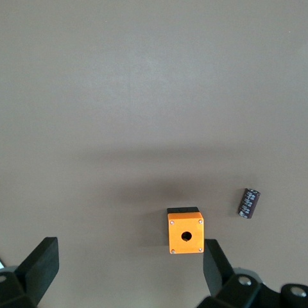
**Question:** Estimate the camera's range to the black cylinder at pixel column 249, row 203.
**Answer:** 54.5 cm

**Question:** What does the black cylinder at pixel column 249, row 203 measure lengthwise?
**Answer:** 6.6 cm

